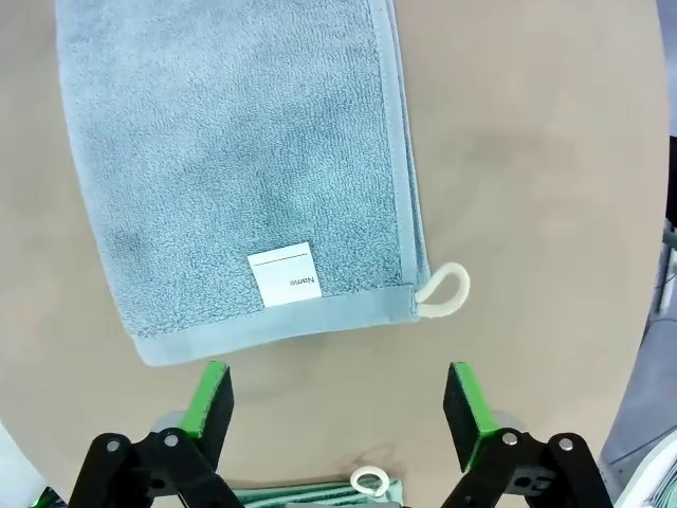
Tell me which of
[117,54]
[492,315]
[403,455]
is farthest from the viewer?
[403,455]

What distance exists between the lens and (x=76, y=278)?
19.2cm

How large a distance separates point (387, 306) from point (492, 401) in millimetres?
120

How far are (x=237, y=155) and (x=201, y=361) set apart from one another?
125mm

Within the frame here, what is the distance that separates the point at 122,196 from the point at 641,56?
0.32 m

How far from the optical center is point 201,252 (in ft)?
0.63

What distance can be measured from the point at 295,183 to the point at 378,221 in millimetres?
45

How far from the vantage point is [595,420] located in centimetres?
28.0

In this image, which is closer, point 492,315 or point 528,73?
point 528,73

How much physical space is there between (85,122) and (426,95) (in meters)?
0.18

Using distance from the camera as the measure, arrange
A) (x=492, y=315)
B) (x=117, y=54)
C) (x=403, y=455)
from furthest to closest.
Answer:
(x=403, y=455)
(x=492, y=315)
(x=117, y=54)

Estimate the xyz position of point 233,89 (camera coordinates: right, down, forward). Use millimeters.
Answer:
(-50, -81, 163)

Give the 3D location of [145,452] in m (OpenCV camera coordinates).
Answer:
(-0.051, 0.050, 0.083)

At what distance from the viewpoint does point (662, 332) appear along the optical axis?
1.37 meters

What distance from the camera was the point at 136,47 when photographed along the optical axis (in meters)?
0.15

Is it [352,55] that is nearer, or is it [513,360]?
[352,55]

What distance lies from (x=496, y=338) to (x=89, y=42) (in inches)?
11.55

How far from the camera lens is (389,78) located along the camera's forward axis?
166 millimetres

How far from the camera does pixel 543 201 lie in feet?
0.64

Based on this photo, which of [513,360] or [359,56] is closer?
[359,56]

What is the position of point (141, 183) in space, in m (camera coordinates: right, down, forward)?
(-0.101, -0.040, 0.175)

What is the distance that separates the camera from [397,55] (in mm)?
163

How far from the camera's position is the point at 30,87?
0.15 meters
